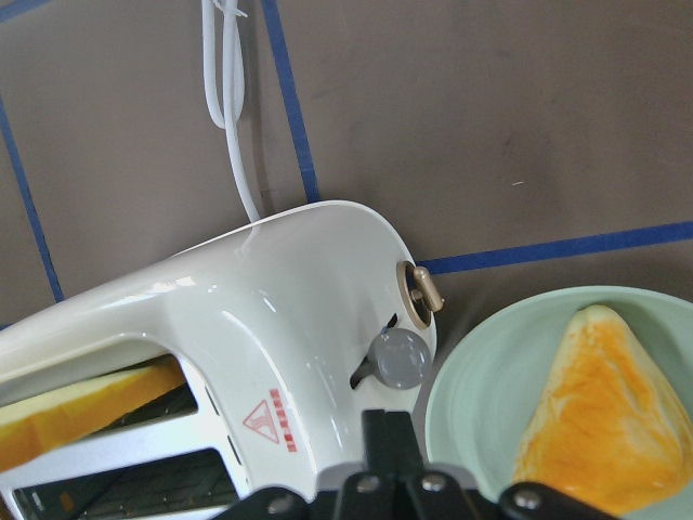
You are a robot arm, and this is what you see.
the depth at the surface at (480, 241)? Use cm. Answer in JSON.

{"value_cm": 31}

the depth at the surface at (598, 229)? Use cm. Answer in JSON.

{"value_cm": 28}

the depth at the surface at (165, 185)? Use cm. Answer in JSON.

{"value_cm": 36}

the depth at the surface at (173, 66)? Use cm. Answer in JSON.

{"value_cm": 34}

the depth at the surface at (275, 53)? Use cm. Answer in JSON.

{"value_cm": 32}

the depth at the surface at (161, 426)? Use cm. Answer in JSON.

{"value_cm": 21}

